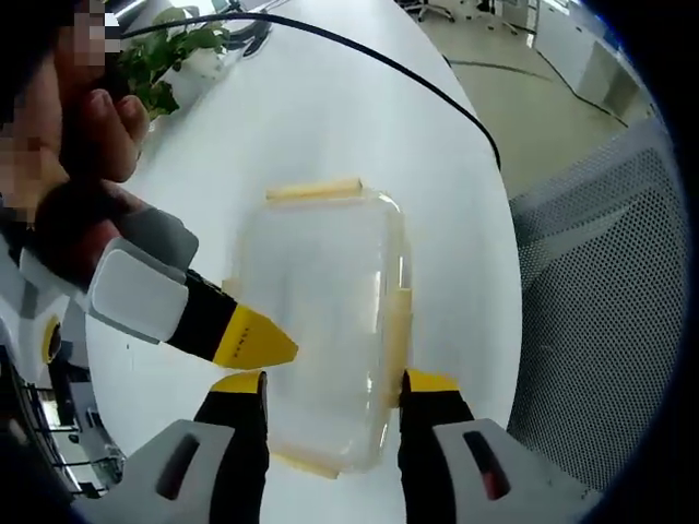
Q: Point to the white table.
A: [327, 121]
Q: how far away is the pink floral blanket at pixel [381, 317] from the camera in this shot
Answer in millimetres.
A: Not in the image
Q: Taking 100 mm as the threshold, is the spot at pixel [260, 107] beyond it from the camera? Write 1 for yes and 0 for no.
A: 1
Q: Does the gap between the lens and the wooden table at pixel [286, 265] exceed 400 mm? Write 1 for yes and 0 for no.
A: Can't see any wooden table
